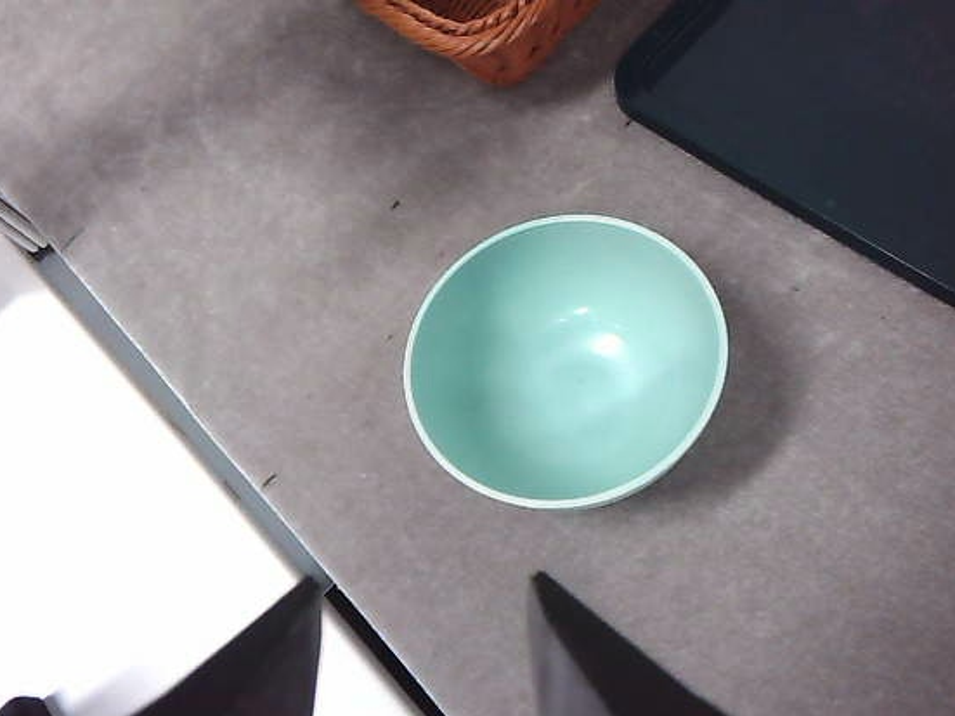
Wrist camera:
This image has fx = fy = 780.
What distance lies between the teal bowl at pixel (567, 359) and the tips of the gripper (cm)? Tell me briefly. -> I estimate 24 cm.
Along the approach direction, how far is the dark tray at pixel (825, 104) past the fingertips (cm)? Tell me briefly. -> Approx. 27 cm.
Which way should the end effector shift to line up with the dark tray, left or right? Tell me briefly. -> Right for the dark tray.
Up or down relative to the camera picture to get the arm pointing at the dark tray? Tell me briefly. -> In the picture, up.
